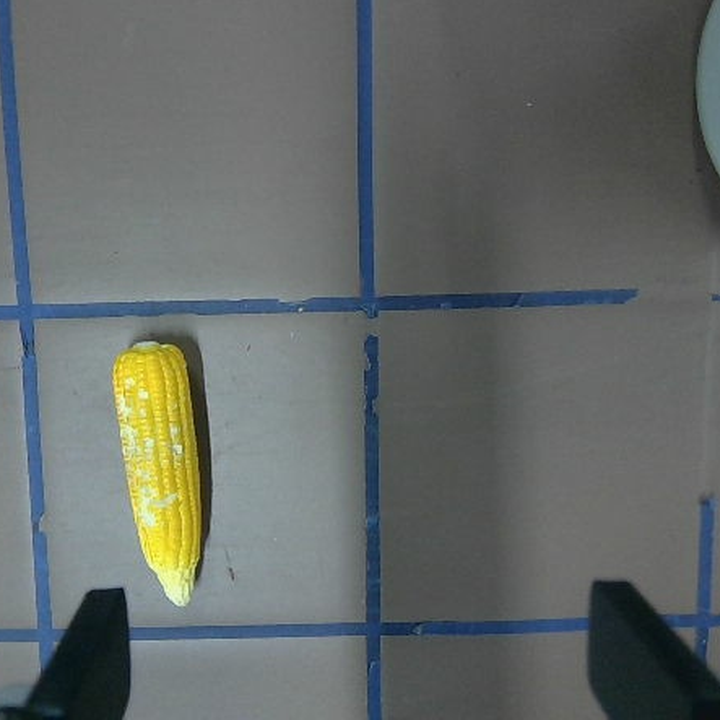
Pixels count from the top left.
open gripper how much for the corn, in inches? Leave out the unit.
1.8
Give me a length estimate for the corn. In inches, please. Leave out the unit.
7.3
